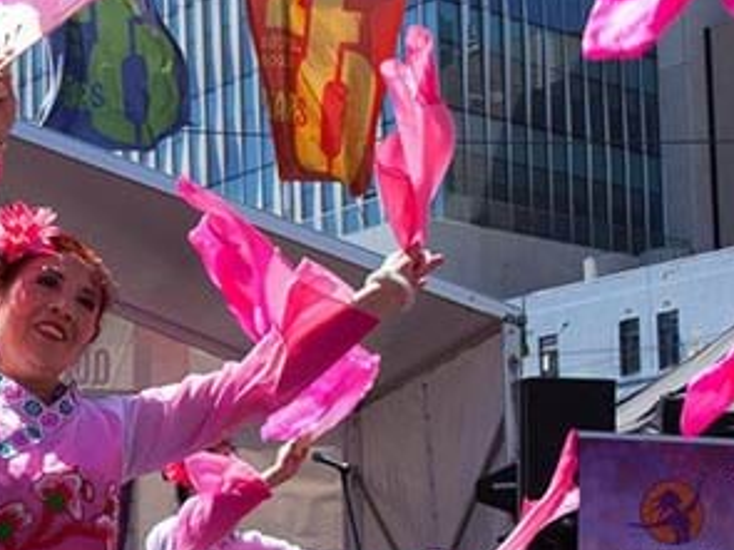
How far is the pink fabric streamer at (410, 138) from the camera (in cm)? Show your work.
Endpoints: (423, 26), (405, 253)
Real span: about 38.3 cm
Apparent span = sqrt((423 - 405)^2 + (253 - 26)^2) = 228 px
Focal length: about 2190 px
Distance from the camera = focal length * real span / apparent span = 2190 * 38.3 / 228 = 367.9 cm
